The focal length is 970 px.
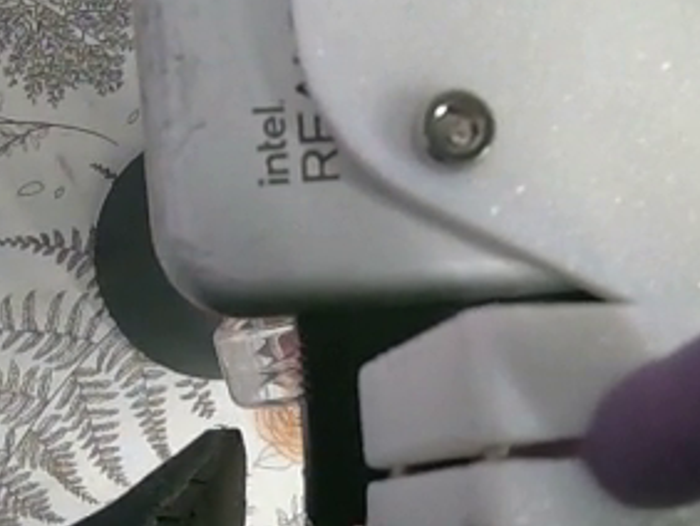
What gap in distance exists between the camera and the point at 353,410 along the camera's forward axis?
6.7 centimetres

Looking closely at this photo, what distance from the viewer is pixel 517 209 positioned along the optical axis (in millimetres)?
65

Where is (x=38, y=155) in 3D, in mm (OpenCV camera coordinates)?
(-104, -36, 331)

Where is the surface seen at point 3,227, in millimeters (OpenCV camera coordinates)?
(-114, -11, 326)

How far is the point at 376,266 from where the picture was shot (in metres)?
0.066

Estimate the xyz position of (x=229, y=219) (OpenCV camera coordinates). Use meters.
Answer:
(-0.008, -0.003, 0.067)

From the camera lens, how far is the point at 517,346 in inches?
2.02

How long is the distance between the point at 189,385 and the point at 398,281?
0.299 meters

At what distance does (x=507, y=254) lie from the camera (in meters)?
0.066

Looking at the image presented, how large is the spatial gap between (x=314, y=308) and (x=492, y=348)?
19 mm

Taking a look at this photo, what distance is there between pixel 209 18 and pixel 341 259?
19 millimetres

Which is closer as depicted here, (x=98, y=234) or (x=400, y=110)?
(x=400, y=110)

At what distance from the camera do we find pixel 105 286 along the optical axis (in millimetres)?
339

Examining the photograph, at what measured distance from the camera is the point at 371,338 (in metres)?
0.068

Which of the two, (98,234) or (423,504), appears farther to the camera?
(98,234)

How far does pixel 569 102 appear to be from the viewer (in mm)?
66

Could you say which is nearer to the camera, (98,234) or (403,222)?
(403,222)

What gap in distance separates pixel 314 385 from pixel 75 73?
293 millimetres

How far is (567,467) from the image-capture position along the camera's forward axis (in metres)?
0.049

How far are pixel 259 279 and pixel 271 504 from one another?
320mm
